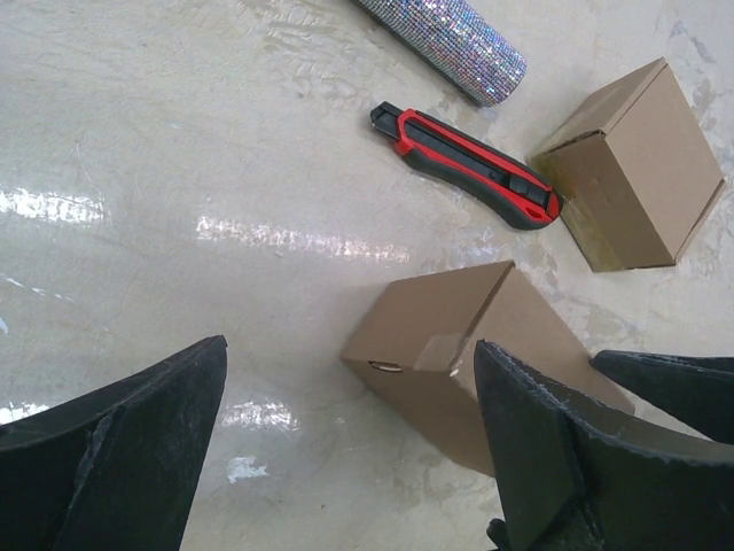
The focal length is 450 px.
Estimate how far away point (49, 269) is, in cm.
20.8
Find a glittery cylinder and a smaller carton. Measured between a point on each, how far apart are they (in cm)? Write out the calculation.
Glittery cylinder: pixel (442, 29), depth ≈ 26.8 cm
Smaller carton: pixel (631, 163), depth ≈ 29.1 cm
Gap in the image plane ≈ 14.8 cm
Depth gap = 29.1 − 26.8 = 2.3 cm
Distance = √(gap in the image plane² + depth gap²) = √(14.8² + 2.3²) = 15.0 cm
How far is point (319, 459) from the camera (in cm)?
26.0
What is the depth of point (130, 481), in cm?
8.9
